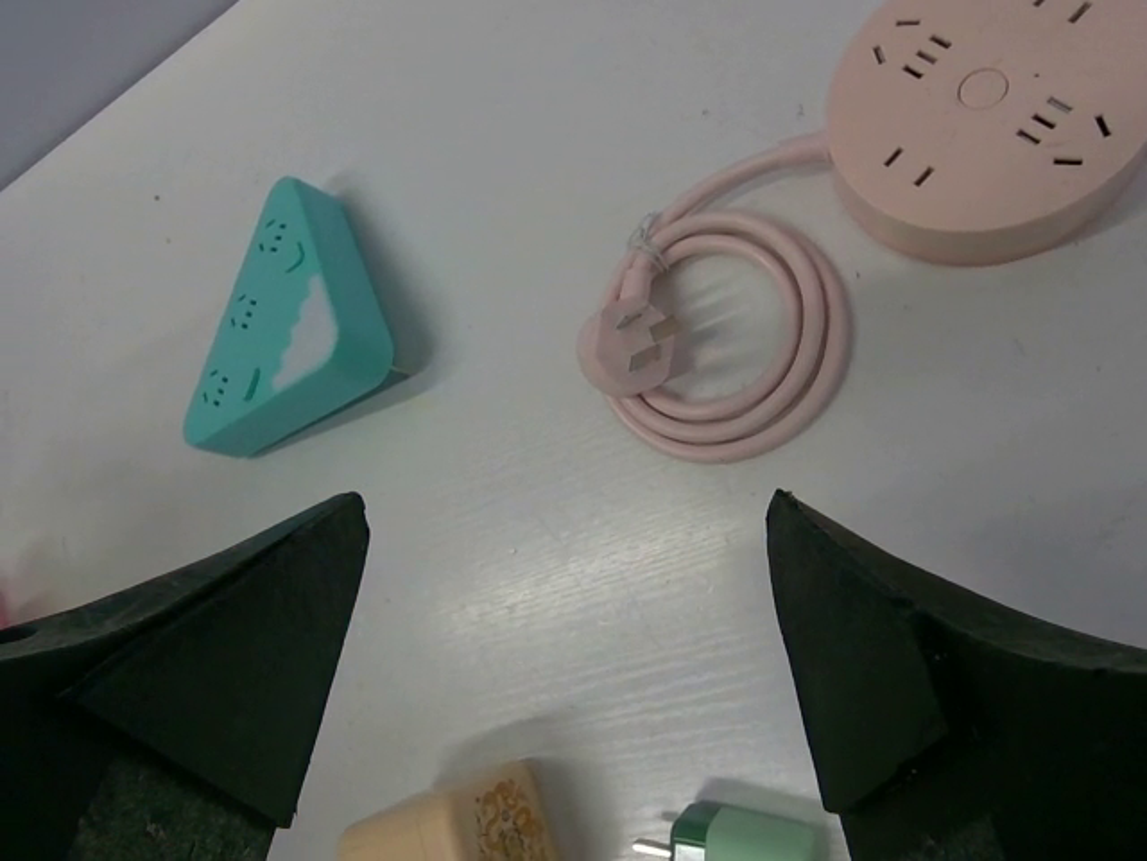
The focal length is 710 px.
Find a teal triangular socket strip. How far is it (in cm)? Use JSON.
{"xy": [287, 323], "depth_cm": 33.2}
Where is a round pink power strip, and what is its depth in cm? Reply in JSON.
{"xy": [986, 108], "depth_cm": 22.8}
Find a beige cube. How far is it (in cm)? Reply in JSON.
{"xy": [448, 826], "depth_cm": 23.7}
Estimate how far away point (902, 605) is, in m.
0.088
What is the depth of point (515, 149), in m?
0.347
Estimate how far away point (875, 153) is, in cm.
24.2
